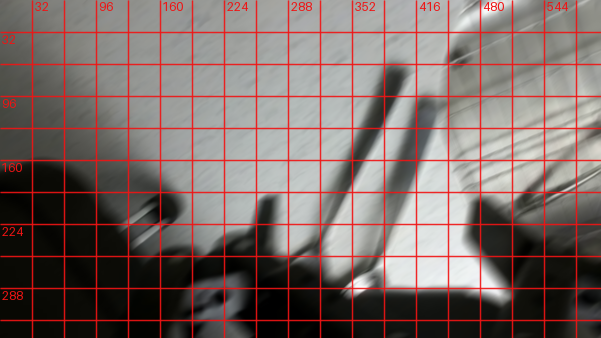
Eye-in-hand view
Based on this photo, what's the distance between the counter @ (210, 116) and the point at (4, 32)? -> 13.5cm
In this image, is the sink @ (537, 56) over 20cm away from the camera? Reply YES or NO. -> YES
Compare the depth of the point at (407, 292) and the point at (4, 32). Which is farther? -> the point at (4, 32)
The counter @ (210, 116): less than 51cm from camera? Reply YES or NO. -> YES
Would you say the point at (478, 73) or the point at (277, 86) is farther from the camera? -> the point at (478, 73)
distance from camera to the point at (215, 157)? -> 22.0cm
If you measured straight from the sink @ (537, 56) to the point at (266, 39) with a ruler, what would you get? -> 32.4cm
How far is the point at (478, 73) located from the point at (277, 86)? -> 28.0cm
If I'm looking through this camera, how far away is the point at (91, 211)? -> 16.5cm
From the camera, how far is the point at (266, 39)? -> 19.4cm
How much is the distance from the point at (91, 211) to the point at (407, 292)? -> 14.3cm
